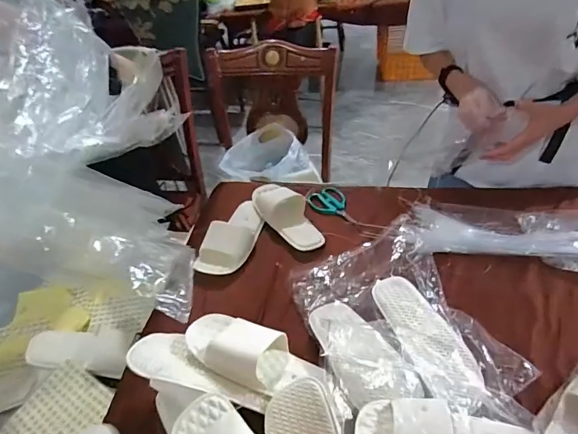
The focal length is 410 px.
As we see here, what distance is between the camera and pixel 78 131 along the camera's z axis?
0.40 metres

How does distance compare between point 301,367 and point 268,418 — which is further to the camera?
point 301,367

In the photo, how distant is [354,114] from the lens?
111.68 inches

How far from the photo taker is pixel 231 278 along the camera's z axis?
84.4 cm

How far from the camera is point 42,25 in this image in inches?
14.88

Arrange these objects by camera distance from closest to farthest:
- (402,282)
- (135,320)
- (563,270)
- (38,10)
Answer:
(38,10)
(402,282)
(563,270)
(135,320)

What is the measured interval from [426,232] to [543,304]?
23.8cm

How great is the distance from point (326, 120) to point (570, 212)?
76.7 centimetres

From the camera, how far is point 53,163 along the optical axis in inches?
14.64

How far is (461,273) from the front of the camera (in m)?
0.80

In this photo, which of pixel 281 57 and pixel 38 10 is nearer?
pixel 38 10

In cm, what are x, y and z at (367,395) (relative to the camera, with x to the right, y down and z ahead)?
(11.3, 25.8, 58.9)

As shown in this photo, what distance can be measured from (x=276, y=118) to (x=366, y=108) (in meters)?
1.55

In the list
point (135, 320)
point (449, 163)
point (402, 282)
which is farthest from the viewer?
point (449, 163)

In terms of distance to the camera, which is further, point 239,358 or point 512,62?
point 512,62

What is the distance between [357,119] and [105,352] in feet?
7.71

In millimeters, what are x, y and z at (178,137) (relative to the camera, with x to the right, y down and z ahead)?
(-414, -298, 1528)

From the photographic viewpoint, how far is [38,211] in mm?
381

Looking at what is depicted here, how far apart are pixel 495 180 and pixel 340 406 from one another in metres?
0.66

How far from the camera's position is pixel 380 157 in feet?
8.58

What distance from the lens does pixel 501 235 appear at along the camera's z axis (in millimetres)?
822

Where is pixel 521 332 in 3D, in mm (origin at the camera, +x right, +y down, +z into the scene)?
(398, 197, 697)

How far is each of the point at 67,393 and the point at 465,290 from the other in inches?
29.96
